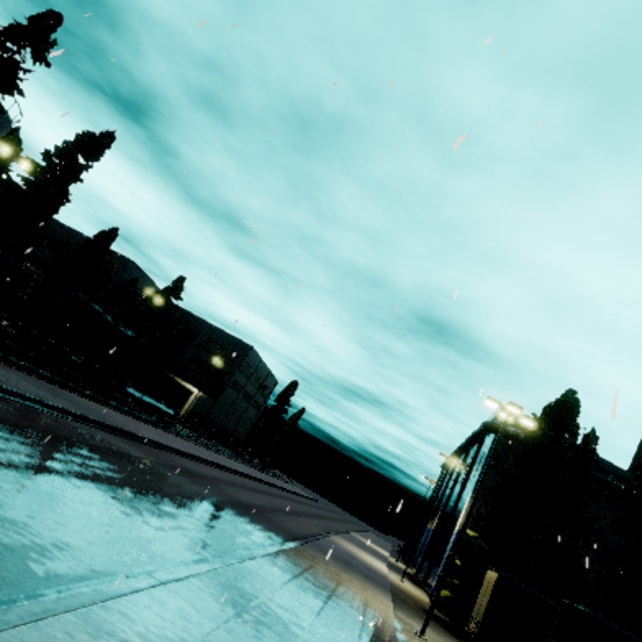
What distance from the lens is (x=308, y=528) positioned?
43.7m

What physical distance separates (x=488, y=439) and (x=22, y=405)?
43.1 m

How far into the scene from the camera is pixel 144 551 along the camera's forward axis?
42.8ft

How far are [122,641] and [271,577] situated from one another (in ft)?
31.2

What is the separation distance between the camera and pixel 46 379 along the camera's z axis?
3484cm

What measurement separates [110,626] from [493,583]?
59.2 feet

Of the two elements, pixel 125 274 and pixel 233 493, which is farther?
pixel 125 274

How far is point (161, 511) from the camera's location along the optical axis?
18098 mm

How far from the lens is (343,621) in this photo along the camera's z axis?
16.3 metres

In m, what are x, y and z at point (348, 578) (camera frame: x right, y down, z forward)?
(1.44, 11.34, 25.75)

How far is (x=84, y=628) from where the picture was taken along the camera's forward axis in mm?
7329

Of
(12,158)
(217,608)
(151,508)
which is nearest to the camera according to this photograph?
(217,608)

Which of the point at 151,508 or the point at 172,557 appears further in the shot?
the point at 151,508

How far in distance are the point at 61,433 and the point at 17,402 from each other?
248cm

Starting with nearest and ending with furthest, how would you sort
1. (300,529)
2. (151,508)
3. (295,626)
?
(295,626)
(151,508)
(300,529)

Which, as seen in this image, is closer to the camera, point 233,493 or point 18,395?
point 18,395

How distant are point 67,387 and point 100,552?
29.0 m

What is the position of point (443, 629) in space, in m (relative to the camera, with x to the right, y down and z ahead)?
(6.58, 15.68, 29.51)

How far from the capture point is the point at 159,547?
45.9 ft

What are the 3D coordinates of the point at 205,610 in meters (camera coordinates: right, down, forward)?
(-1.96, 5.00, 10.51)

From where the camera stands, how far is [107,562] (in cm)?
1096

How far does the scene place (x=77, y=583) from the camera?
9079 mm

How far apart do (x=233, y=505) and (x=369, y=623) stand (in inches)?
529
